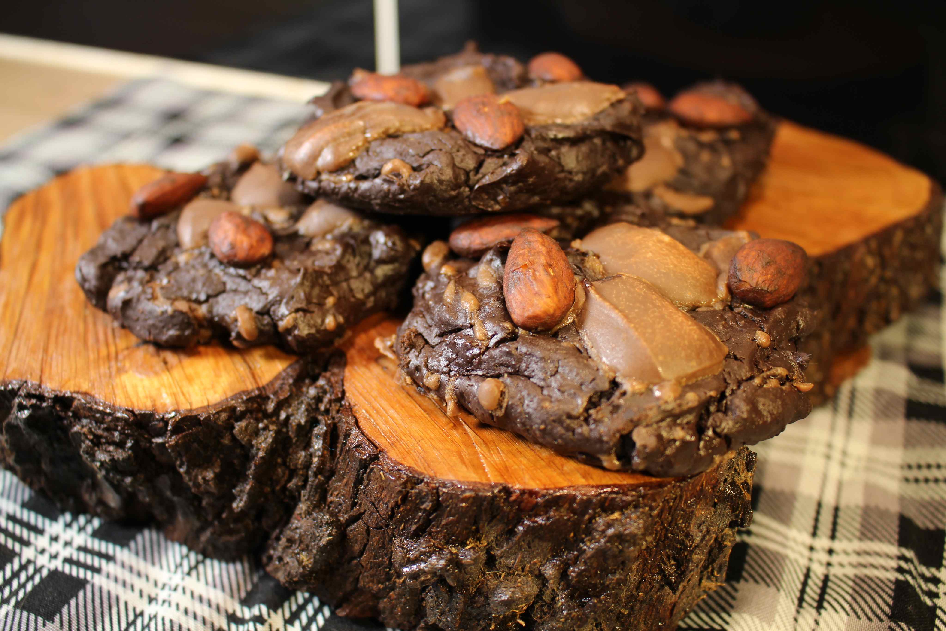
Is the chocolate cookie at <613, 341> or the whole almond at <495, 232> the nearer one?
=> The chocolate cookie
In three-dimensional space, how far apart are the whole almond at <495, 232> and the glossy caramel topping at <353, 133>? Use m.
=> 0.039 metres
what is distance of the glossy caramel topping at <353, 133> to the camera
Use m.
=> 0.233 metres
Depth estimate for the surface at <480, 231>, please. Use m.
=> 0.236 metres
How far back from the lens is the surface at <438, 507>? Use m.
=> 0.207 metres
Checking: how far is the surface at <290, 363> from my camera right now? Use m.
=> 0.234 metres
